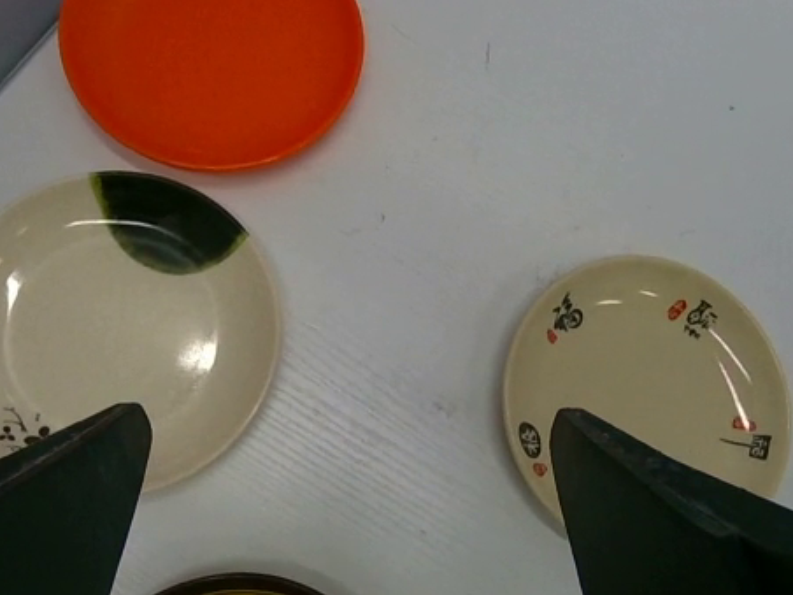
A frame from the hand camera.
Would turning the camera left reduce the error in centring the cream plate seen at (114, 286)?
(1) no (2) yes
(2) yes
If the camera pans left, will the cream plate seen at (114, 286) drift toward the middle of the frame?
(1) no (2) yes
(2) yes
